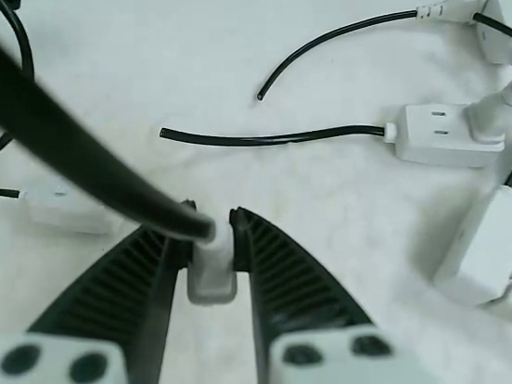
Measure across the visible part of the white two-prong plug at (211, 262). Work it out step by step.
True size ≈ 1.2 cm
Edges: (192, 262), (233, 262)
Apparent size = 233 − 192 = 41 px
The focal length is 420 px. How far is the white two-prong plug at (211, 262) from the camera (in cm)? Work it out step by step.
Distance = focal length × true size / apparent size = 420 × 1.2 / 41 = 12.3 cm
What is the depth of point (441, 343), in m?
0.191
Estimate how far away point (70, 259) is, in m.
0.238
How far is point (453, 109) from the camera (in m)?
0.229
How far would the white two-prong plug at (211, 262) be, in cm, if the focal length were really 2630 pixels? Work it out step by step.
Distance = focal length × true size / apparent size = 2630 × 1.2 / 41 = 77.0 cm
